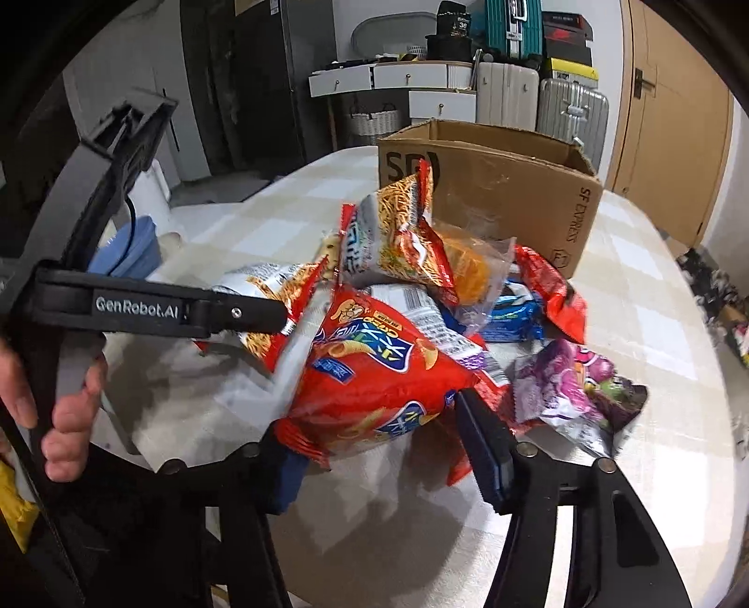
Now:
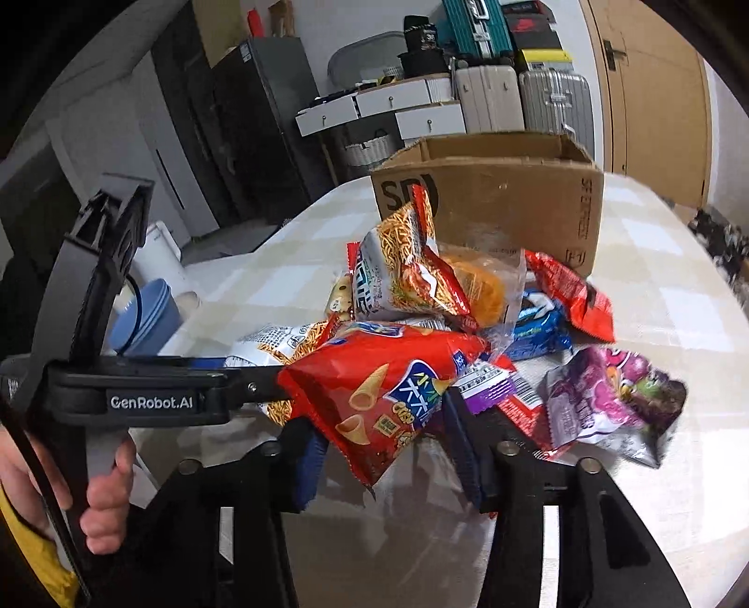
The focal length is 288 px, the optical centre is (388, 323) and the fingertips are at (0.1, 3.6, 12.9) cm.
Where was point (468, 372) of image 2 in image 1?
[444, 341]
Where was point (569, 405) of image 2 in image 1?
[535, 387]
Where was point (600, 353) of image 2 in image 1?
[570, 347]
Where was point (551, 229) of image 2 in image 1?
[542, 227]
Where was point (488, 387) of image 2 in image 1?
[461, 358]
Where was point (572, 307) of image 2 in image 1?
[550, 300]
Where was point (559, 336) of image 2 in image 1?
[532, 326]
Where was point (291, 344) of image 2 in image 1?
[279, 280]
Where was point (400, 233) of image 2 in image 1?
[399, 200]
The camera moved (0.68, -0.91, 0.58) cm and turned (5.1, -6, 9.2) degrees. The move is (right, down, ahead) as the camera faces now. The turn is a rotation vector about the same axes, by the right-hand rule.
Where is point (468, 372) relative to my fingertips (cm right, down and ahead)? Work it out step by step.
Match in image 1: (444, 341)
Lens distortion: too large to triangulate
Depth ≈ 14.4 cm
Right of the camera ≈ 4.2 cm
Down from the camera ≈ 2.6 cm
From the fingertips = (right, down, depth) - fingertips = (4.2, 2.6, 14.4) - (0.1, 3.6, 12.9) = (4.1, -1.0, 1.5) cm
Would the fingertips close on that exact spot? no
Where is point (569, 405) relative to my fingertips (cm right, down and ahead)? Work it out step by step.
Match in image 1: (535, 387)
Lens distortion: too large to triangulate
Depth ≈ 11.5 cm
Right of the camera ≈ 8.7 cm
Down from the camera ≈ 4.0 cm
From the fingertips = (right, down, depth) - fingertips = (8.7, 4.0, 11.5) - (0.1, 3.6, 12.9) = (8.6, 0.4, -1.4) cm
Would the fingertips close on that exact spot? no
